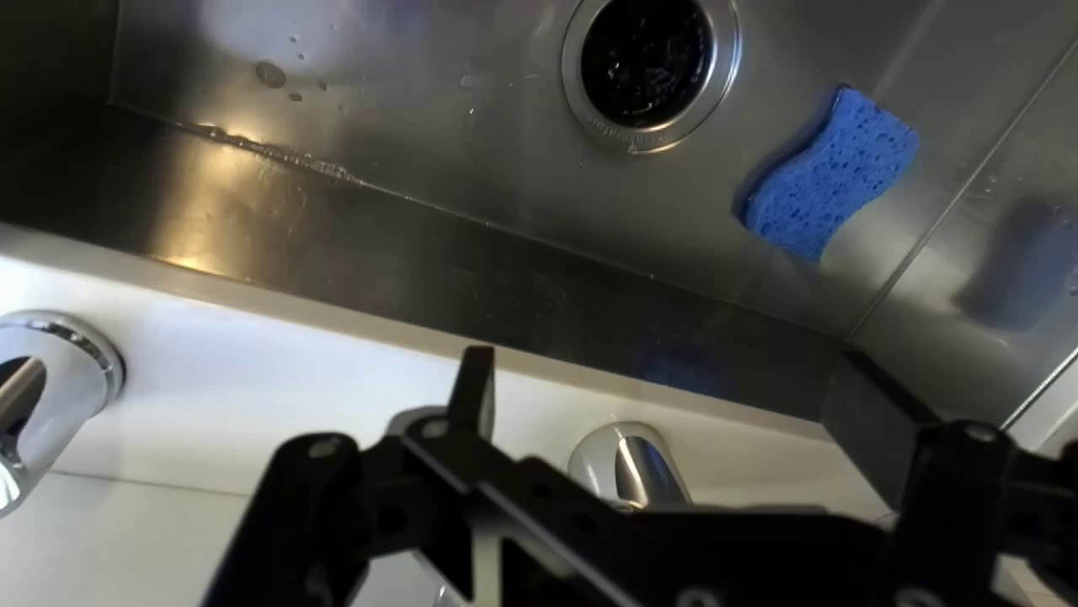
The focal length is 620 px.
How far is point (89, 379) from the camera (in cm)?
21.5
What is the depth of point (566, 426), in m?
0.30
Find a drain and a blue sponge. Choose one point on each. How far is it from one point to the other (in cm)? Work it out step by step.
Drain: pixel (653, 49), depth ≈ 41.8 cm
Blue sponge: pixel (836, 175), depth ≈ 43.5 cm
Difference across the image ≈ 15.5 cm
Depth difference = 43.5 − 41.8 = 1.7 cm
Distance = √(difference across the image² + depth difference²) = √(15.5² + 1.7²) = 15.6 cm
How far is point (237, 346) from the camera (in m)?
0.24
